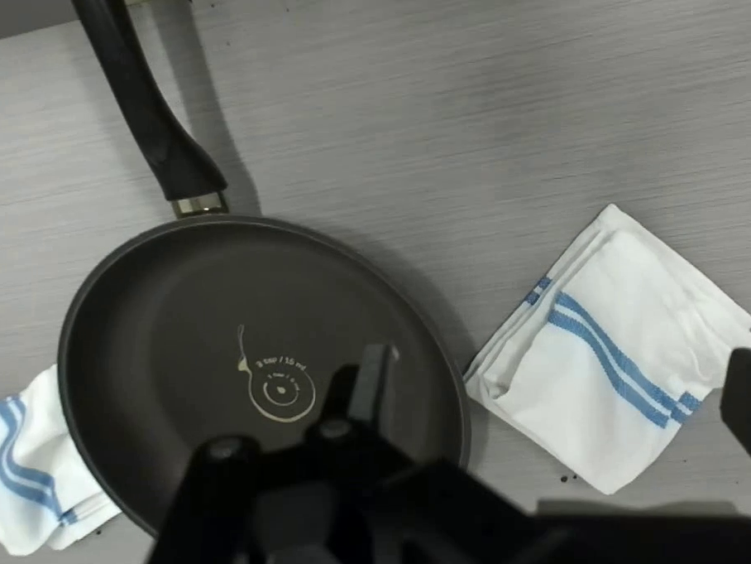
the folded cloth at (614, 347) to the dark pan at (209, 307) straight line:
31.4 centimeters.
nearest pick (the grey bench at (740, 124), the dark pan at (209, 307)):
The grey bench.
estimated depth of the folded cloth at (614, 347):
43.4 centimeters.
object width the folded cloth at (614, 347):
17.6 centimeters.
